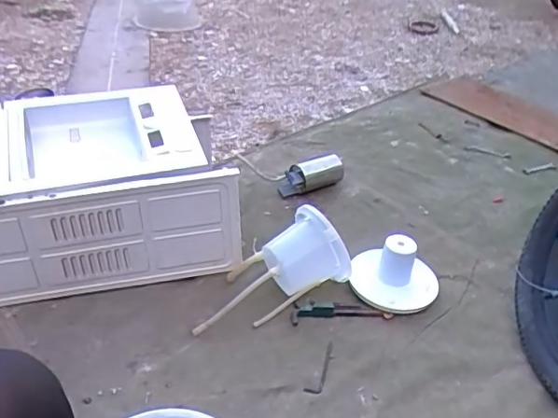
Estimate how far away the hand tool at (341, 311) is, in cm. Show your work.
Edges: (291, 320), (391, 314)
True size across the view: about 19.6 cm
Apparent size = sqrt((391 - 291)^2 + (320 - 314)^2) = 100 px
Focal length: about 520 px
Depth = focal length * true size / apparent size = 520 * 19.6 / 100 = 101.9 cm
